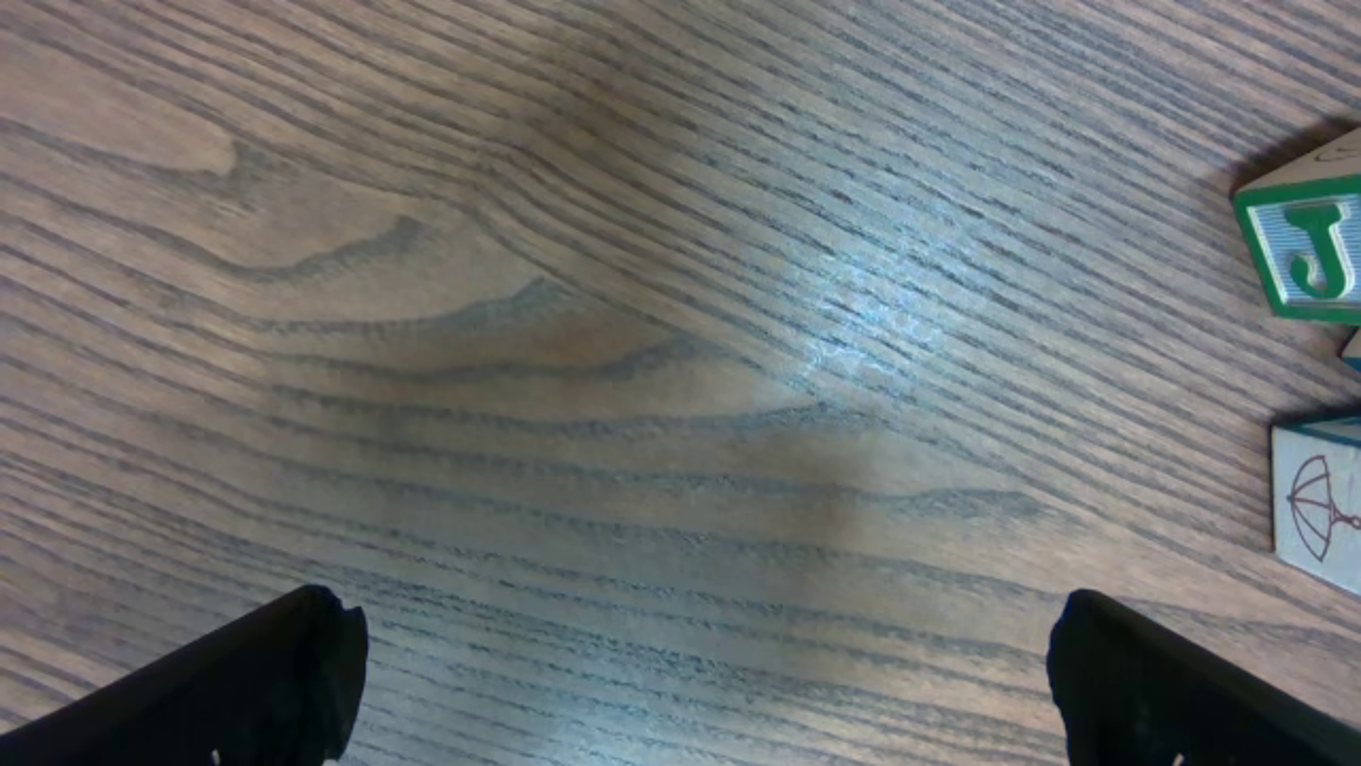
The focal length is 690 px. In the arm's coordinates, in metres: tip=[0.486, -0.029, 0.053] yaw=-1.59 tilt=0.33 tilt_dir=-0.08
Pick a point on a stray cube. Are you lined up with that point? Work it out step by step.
Stray cube: pixel (1298, 205)
Going straight down, the gripper lands at: (673, 505)
Offset right in the image ≈ 0.115 m
Offset up in the image ≈ 0.063 m
Image right, in the arm's axes = (cos(yaw), sin(yaw)) = (cos(-1.59), sin(-1.59)) = (-0.019, -1.000)
Image up, in the arm's axes = (-sin(yaw), cos(yaw)) = (1.000, -0.019)
Move = offset right * image right + offset up * image up = 0.115 * (-0.019, -1.000) + 0.063 * (1.000, -0.019) = (0.061, -0.116) m
New position = tip + move = (0.486, -0.029) + (0.061, -0.116) = (0.547, -0.145) m
Length of the move = sqrt(0.061^2 + (-0.116)^2) = 0.131 m
Lined up (within 0.02 m)? 0.131 >= 0.02, so no
